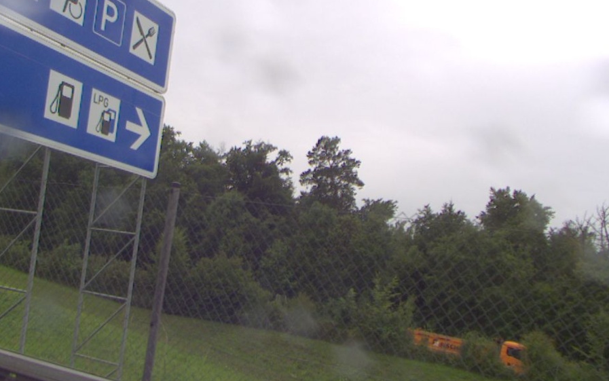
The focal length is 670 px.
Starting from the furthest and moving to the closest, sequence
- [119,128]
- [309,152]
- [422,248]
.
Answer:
1. [309,152]
2. [422,248]
3. [119,128]

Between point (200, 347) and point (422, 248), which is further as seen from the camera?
point (422, 248)

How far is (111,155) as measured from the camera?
948 cm

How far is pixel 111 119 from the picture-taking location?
9.44 meters

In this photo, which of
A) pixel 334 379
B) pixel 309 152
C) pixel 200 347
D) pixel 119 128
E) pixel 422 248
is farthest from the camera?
pixel 309 152

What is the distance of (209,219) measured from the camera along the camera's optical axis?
257 ft

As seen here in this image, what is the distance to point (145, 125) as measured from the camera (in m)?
10.1

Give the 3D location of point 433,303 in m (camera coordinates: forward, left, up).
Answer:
(59.90, -11.14, -9.65)

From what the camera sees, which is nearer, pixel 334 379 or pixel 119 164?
pixel 119 164

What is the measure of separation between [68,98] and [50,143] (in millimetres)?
653

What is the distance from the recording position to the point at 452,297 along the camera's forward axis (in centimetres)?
5786

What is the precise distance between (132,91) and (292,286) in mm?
57398

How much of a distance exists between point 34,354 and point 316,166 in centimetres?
4688

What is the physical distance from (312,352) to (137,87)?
34367 millimetres

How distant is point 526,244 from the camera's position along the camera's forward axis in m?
65.5

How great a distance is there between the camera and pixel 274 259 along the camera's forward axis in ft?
220

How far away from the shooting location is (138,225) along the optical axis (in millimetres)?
75152

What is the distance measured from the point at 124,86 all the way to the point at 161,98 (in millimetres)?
883

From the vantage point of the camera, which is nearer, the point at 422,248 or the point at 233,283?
the point at 233,283

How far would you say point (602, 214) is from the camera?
67.9 meters

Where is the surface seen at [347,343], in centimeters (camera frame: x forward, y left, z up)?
(4356, -276, -958)

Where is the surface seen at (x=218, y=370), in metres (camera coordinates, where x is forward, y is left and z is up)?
(36.40, 4.85, -9.64)

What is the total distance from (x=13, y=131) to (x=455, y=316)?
5457 centimetres
